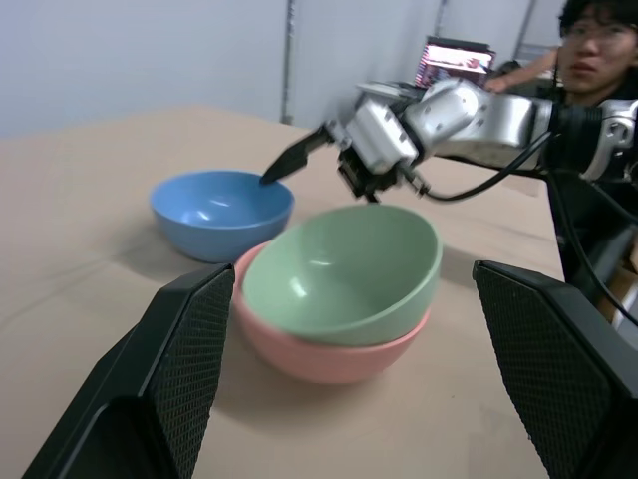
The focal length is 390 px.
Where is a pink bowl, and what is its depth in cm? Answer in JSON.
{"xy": [313, 363], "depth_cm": 21.4}
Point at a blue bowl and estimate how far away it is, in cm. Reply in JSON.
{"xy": [215, 215], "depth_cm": 42.1}
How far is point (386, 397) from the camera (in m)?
0.246
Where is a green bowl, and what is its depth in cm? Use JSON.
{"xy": [349, 278], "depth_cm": 31.0}
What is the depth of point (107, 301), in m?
0.308
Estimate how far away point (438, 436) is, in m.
0.226
